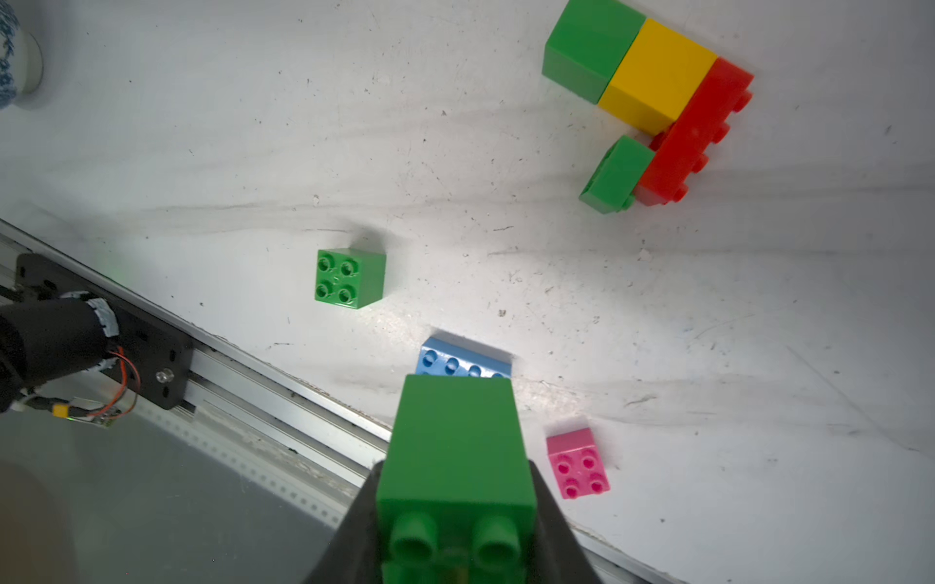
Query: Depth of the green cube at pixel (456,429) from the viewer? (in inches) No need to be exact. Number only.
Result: 3
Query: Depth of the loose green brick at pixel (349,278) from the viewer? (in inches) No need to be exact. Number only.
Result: 8
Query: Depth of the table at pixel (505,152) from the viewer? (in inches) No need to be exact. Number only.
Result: 8
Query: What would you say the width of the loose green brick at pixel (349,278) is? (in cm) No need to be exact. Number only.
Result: 5
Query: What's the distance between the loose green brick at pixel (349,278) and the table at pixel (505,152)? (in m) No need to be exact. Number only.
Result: 0.13
